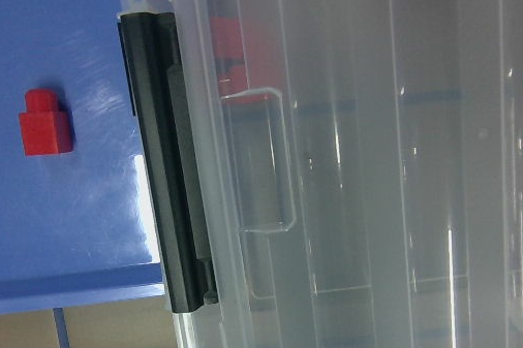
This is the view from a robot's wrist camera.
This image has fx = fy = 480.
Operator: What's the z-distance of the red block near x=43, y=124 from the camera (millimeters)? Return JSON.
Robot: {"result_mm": 413}
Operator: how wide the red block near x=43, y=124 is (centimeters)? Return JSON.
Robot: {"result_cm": 4.1}
